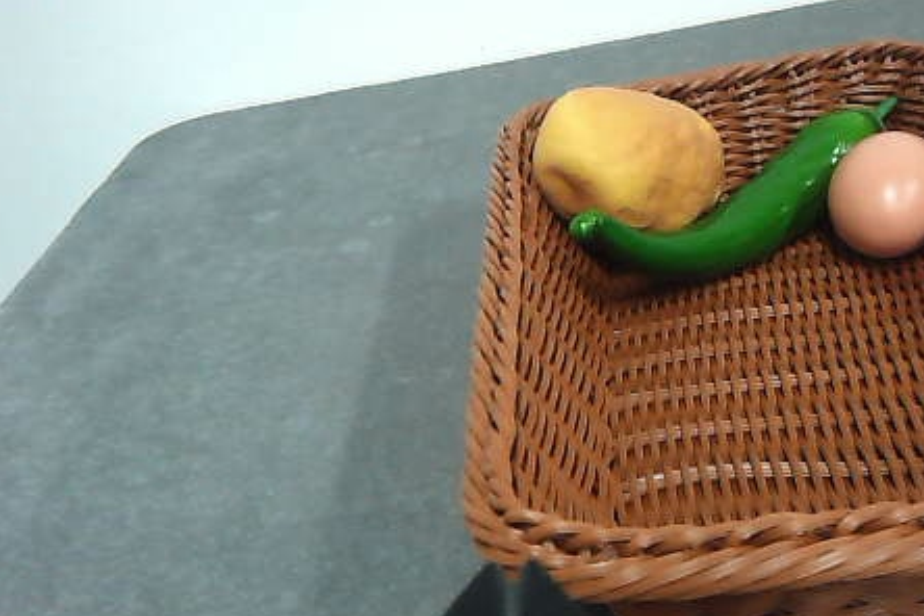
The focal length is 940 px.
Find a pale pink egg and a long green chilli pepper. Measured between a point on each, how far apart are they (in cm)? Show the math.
Pale pink egg: pixel (891, 194), depth ~ 34.4 cm
Long green chilli pepper: pixel (737, 223), depth ~ 36.5 cm
Gap in the image plane ~ 5.1 cm
Depth gap = 36.5 - 34.4 = 2.1 cm
Total distance = sqrt(gap in the image plane**2 + depth gap**2) = sqrt(5.1**2 + 2.1**2) = 5.5 cm
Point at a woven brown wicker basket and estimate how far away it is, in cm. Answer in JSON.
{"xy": [748, 552], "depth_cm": 19.1}
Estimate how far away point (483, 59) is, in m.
0.710
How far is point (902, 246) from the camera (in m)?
0.347
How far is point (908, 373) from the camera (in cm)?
31.1
